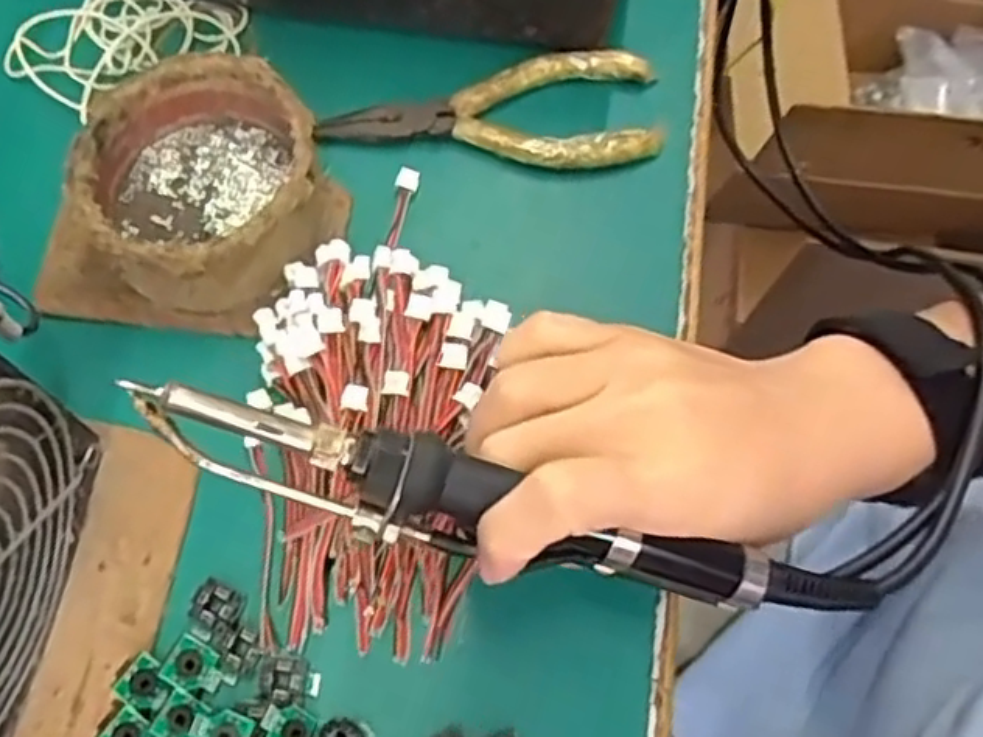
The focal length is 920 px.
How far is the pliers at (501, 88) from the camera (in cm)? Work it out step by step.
Edge pixels: (312, 132), (664, 132)
Real size across the view ≈ 13.3 cm
Apparent size = 664 - 312 = 352 px
Depth = focal length × real size / apparent size = 920 × 13.3 / 352 = 34.8 cm
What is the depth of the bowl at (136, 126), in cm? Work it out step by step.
Edge pixels: (62, 203), (349, 203)
Real size across the view ≈ 10.2 cm
Apparent size = 349 - 62 = 287 px
Depth = focal length × real size / apparent size = 920 × 10.2 / 287 = 32.7 cm
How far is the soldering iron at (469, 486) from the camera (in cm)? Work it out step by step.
Edge pixels: (164, 439), (873, 581)
Real size across the view ≈ 19.9 cm
Apparent size = √((873 - 164)² + (581 - 439)²) = 723 px
Depth = focal length × real size / apparent size = 920 × 19.9 / 723 = 25.3 cm
